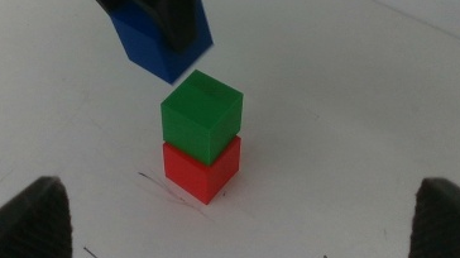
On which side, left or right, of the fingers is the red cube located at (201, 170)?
Left.

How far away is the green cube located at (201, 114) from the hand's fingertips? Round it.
13 inches.

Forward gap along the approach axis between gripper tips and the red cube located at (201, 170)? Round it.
13 inches.

